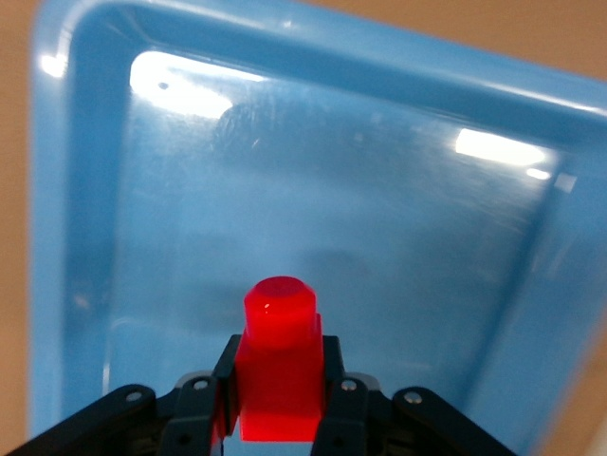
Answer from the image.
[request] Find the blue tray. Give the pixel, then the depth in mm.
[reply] <379, 190>, 183 millimetres
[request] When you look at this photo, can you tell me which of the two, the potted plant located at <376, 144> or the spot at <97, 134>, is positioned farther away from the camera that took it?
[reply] not in frame
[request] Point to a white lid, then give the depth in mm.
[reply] not found
